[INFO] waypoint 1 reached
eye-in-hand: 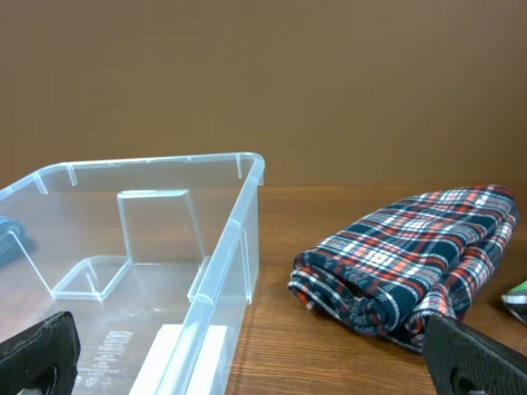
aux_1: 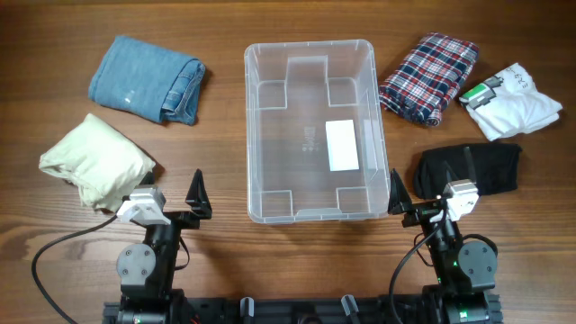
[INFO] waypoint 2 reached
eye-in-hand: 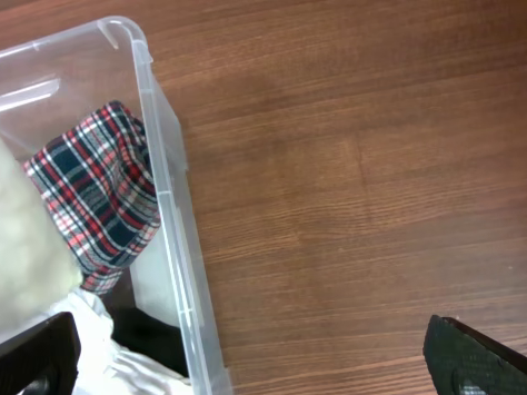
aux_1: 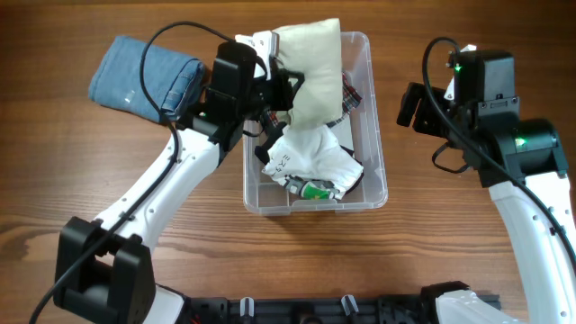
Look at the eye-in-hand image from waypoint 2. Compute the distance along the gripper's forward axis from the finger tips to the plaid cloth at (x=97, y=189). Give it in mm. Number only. 224
